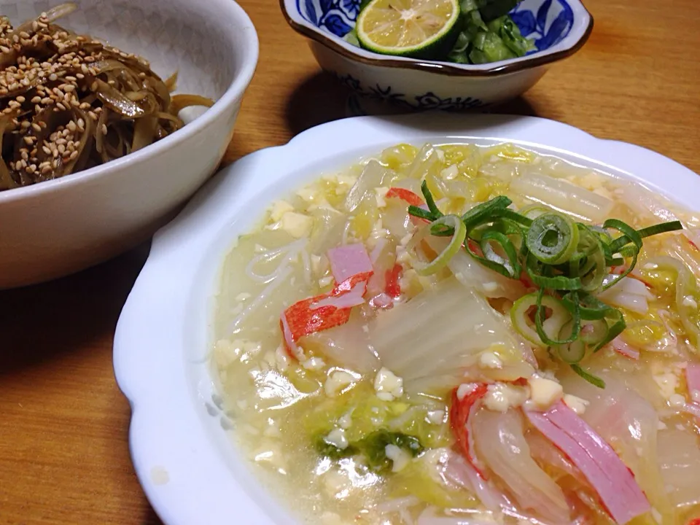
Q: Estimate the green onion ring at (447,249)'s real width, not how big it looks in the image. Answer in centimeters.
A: Roughly 1.3 centimeters.
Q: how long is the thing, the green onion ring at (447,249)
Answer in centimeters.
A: Somewhere around 2.2 centimeters.
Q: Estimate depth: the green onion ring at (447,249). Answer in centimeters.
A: 26.7 centimeters.
